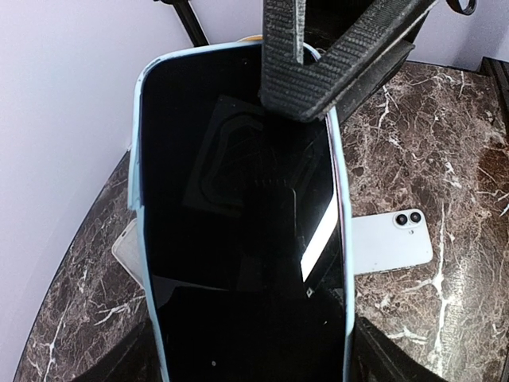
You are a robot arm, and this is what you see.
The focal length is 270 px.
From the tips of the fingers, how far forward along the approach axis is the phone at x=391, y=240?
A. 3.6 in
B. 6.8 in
B.
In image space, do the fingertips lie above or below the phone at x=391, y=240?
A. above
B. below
B.
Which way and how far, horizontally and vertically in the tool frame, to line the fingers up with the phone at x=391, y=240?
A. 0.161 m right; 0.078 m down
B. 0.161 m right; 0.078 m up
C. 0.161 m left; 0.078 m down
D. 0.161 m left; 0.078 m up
A.
